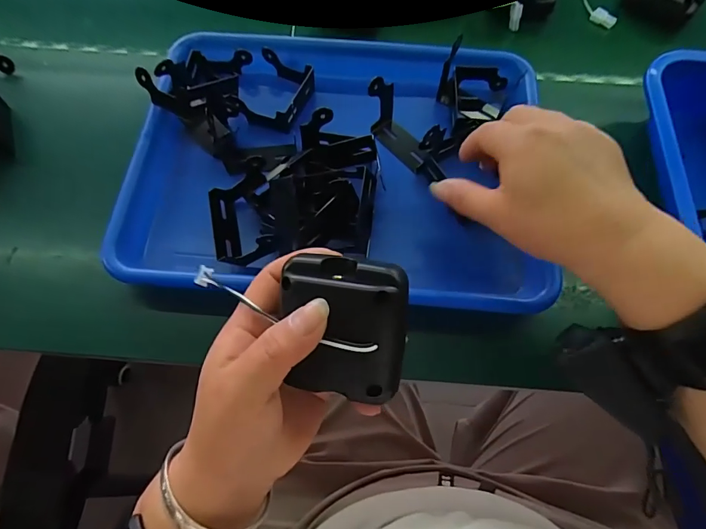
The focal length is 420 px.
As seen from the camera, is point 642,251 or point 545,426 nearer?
point 642,251

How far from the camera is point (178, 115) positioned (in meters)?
0.349

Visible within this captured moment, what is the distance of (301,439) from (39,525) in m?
0.422

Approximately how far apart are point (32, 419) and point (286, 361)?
43.7cm

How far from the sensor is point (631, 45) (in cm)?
46.3

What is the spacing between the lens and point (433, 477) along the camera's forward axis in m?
0.386

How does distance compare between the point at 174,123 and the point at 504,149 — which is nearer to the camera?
the point at 504,149

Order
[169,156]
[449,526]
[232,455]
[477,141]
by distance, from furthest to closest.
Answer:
1. [169,156]
2. [449,526]
3. [477,141]
4. [232,455]

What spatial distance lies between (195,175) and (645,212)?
0.323m

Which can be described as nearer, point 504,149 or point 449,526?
point 504,149

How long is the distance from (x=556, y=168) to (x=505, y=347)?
0.576ft

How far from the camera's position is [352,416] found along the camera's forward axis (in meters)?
0.487

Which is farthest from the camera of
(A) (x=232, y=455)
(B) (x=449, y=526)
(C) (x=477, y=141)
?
(B) (x=449, y=526)

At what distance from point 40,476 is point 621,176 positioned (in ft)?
2.002

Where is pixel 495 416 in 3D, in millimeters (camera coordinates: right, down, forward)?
(200, 213, 588)

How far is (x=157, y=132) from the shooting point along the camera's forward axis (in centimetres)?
34.6

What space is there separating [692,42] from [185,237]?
1019 millimetres

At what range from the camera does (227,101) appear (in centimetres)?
35.9

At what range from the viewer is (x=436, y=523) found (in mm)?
304

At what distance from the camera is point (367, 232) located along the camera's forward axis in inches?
12.23

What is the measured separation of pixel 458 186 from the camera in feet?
0.899

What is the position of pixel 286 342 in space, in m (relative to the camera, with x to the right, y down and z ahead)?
(-0.030, 0.035, 0.187)

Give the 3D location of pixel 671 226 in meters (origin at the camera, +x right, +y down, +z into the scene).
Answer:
(0.156, -0.019, 0.205)
